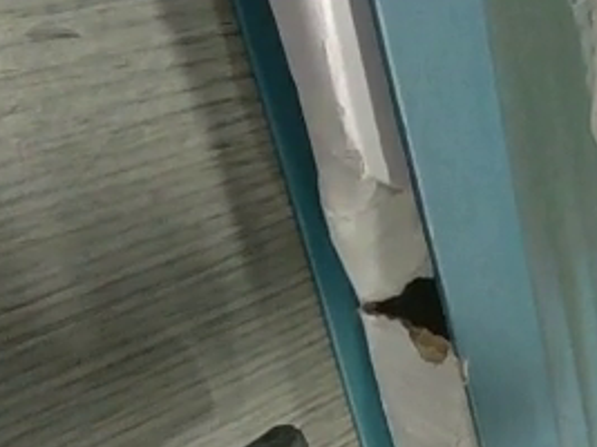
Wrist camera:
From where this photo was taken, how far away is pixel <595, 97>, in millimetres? approx. 142 millimetres
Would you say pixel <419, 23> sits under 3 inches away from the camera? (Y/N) N
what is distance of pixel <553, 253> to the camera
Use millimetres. approx. 146 millimetres
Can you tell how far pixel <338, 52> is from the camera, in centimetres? approx. 12.1 centimetres
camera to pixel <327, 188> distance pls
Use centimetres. approx. 14.1 centimetres
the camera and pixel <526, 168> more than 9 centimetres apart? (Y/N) Y
